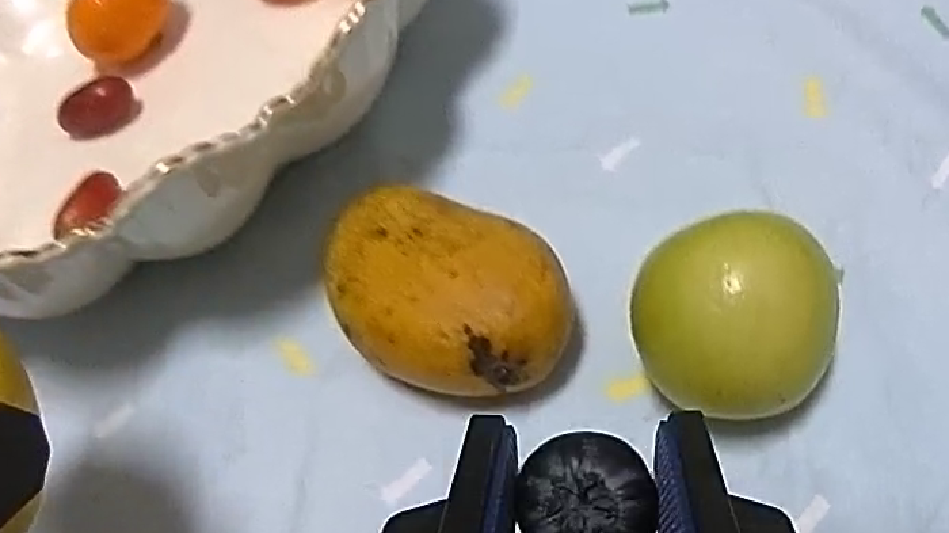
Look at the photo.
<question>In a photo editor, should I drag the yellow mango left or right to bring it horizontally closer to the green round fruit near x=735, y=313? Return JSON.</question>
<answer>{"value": "right"}</answer>
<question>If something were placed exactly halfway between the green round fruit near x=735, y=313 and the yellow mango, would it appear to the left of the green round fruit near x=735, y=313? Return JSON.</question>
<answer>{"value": "yes"}</answer>
